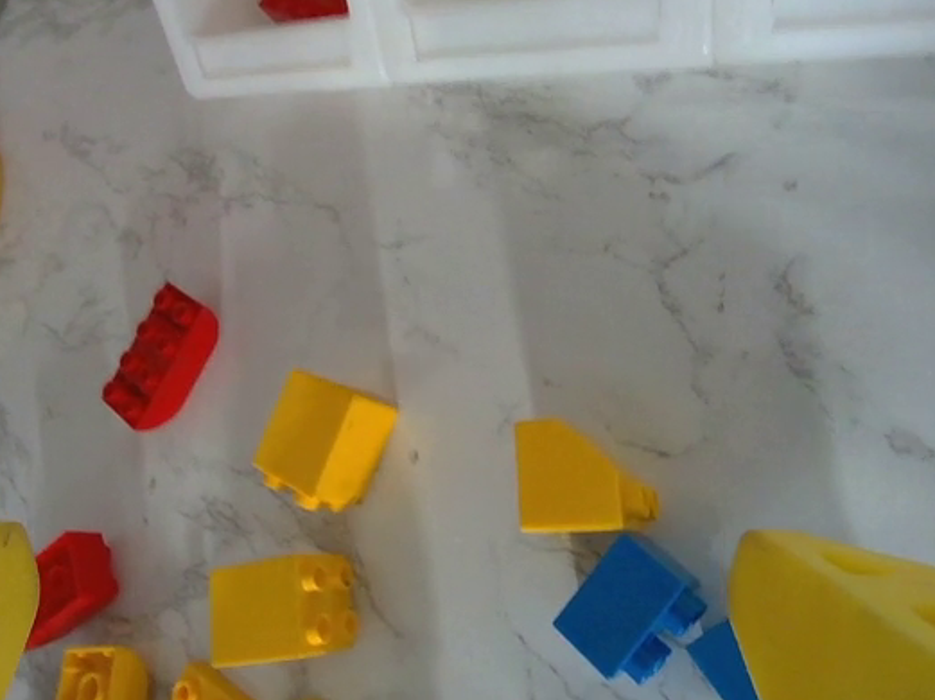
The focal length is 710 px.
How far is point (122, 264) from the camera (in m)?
0.384
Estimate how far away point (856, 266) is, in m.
0.206
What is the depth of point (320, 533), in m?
0.270
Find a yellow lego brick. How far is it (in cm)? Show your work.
Pixel: (284, 607)
Opposite edges: (212, 616), (351, 600)
Size in pixels = √((351 - 212)² + (616 - 600)²) = 140 px
Real size ≈ 4.9 cm
Distance = focal length · real size / size in pixels = 710 · 4.9 / 140 = 24.9 cm
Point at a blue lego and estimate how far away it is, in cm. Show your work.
Pixel: (639, 595)
Opposite edges: (591, 664), (672, 560)
Size in pixels = √((672 - 591)² + (664 - 560)²) = 132 px
Real size ≈ 3.4 cm
Distance = focal length · real size / size in pixels = 710 · 3.4 / 132 = 18.3 cm
